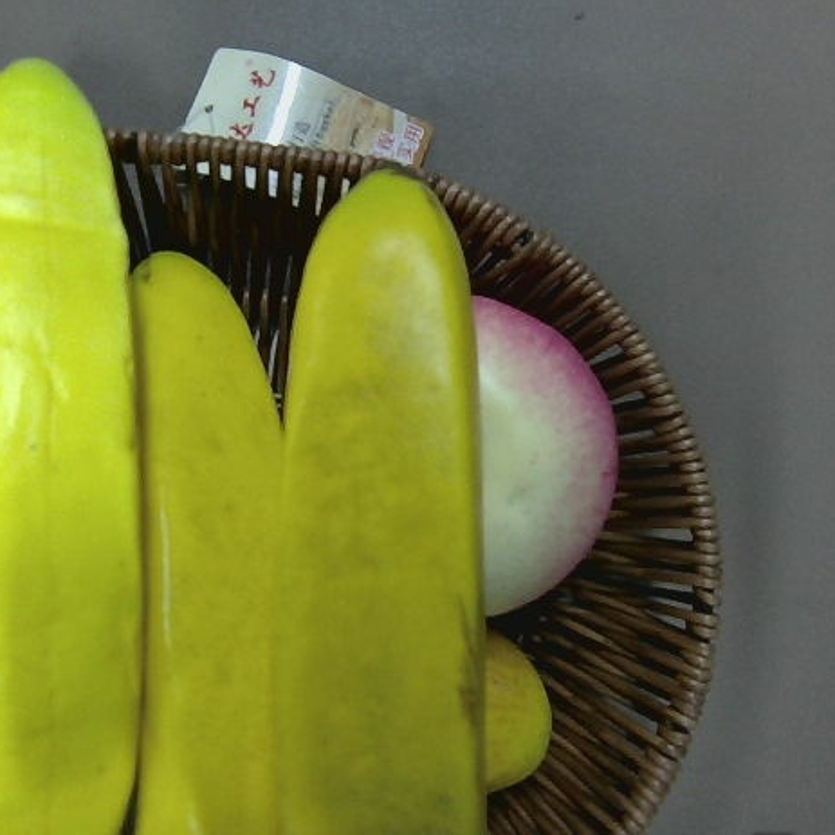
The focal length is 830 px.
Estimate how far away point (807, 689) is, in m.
0.267
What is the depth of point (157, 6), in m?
0.259
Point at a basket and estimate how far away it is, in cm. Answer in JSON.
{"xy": [617, 641], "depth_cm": 23.8}
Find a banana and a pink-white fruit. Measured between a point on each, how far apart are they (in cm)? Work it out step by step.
Banana: at (49, 574), depth ≈ 15.0 cm
Pink-white fruit: at (545, 410), depth ≈ 18.1 cm
Offset across the image ≈ 9.9 cm
Depth offset = 18.1 - 15.0 = 3.1 cm
Distance = sqrt(offset across the image^2 + depth offset^2) = sqrt(9.9^2 + 3.1^2) = 10.4 cm
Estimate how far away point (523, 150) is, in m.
0.263
